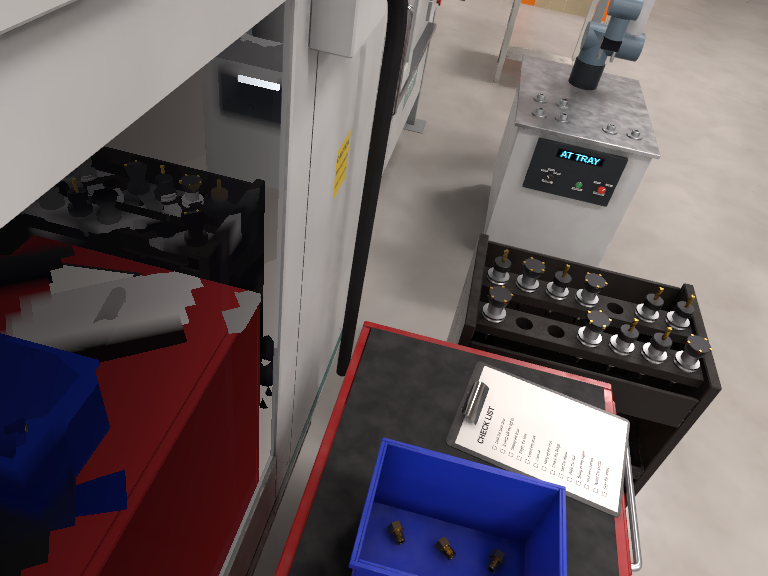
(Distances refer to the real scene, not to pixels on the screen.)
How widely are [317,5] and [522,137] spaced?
211.2 cm

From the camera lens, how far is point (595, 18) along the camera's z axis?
140.41 inches

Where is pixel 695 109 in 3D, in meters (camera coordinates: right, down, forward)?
(2.717, -1.557, 5.258)

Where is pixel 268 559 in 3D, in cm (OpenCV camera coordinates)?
(-36.1, 84.8, 188.2)

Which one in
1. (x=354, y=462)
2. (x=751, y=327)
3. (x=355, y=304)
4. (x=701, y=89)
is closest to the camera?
(x=354, y=462)

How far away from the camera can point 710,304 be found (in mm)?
3190

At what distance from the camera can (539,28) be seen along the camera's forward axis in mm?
6355

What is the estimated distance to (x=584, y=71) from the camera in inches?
117.77

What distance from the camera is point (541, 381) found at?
48.83 inches

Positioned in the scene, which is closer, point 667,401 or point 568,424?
point 568,424

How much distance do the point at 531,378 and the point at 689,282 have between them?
2494 mm

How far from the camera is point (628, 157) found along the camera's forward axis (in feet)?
8.707

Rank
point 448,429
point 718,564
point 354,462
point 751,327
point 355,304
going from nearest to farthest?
1. point 354,462
2. point 448,429
3. point 355,304
4. point 718,564
5. point 751,327

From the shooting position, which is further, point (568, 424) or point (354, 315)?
point (354, 315)

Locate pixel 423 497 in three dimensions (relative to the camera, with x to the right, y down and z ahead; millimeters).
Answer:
(62, 328, 943)

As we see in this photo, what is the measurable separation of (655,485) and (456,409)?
1.536m

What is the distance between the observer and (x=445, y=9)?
20.936 ft

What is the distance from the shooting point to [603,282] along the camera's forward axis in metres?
1.665

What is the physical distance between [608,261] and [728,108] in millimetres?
3105

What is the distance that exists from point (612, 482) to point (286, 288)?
0.671m

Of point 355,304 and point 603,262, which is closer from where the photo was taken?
point 355,304

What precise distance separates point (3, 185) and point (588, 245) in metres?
2.931

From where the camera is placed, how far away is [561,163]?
2.711 metres
